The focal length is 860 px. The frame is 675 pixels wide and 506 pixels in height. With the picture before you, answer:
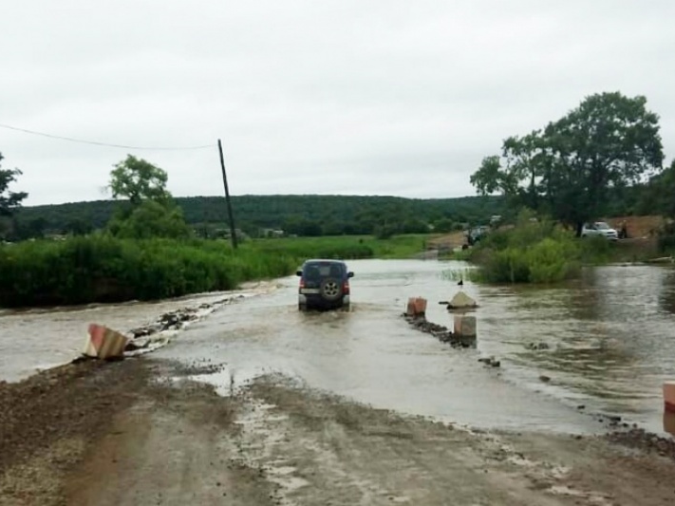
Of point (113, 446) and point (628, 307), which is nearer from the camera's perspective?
point (113, 446)

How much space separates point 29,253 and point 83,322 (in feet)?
46.8

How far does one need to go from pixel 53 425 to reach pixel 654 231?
234ft

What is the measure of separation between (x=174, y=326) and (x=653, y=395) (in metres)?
16.6

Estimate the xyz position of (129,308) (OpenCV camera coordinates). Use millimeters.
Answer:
(-9425, 2497, 39091)

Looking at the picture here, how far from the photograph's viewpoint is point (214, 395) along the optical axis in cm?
1272

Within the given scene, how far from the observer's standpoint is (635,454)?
344 inches

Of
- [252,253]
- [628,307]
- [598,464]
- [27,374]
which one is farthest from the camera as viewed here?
[252,253]

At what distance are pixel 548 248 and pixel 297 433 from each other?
3949cm

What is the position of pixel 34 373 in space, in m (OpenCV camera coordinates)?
(-6.32, 2.52, 17.98)

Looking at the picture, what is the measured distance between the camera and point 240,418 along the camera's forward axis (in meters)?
10.8

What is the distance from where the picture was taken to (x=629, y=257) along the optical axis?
238 ft

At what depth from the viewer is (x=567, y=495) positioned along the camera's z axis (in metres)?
7.00

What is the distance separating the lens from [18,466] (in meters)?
8.50

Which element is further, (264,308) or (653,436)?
(264,308)

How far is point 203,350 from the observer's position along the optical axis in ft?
62.9

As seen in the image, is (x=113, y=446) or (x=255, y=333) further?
(x=255, y=333)

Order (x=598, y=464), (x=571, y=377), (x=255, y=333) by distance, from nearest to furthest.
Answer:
(x=598, y=464) → (x=571, y=377) → (x=255, y=333)

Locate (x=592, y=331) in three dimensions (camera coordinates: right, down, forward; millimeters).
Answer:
(6613, 2041, 22461)

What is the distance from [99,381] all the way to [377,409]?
574 centimetres

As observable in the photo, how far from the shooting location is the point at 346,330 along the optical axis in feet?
74.4

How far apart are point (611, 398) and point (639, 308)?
1760 centimetres

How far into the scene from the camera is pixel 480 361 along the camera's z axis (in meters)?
16.6
